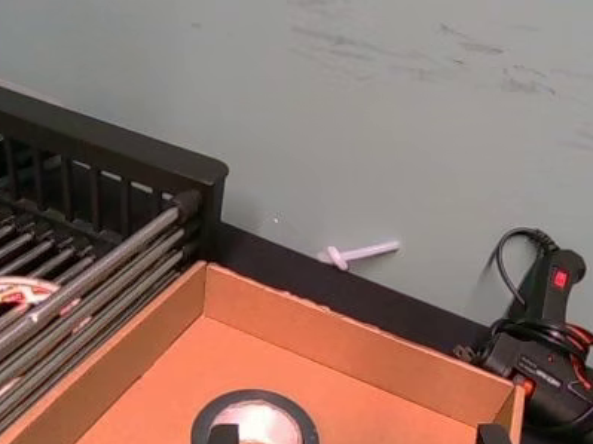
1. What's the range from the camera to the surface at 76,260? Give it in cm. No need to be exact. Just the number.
40
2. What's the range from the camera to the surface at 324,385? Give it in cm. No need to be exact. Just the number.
33
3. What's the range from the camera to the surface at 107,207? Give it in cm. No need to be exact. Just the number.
41
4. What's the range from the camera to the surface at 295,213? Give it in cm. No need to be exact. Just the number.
45
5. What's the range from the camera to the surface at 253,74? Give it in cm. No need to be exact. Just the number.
43
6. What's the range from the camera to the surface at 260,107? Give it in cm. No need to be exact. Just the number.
43
